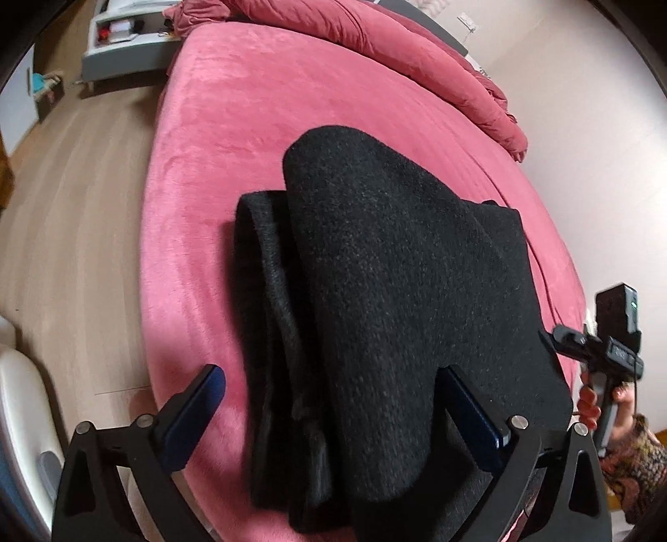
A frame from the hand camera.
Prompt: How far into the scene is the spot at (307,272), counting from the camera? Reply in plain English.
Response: Depth: 9.6 cm.

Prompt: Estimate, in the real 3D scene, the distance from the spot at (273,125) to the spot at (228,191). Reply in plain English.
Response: Roughly 9.1 cm.

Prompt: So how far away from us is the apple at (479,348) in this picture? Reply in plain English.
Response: I don't see an apple.

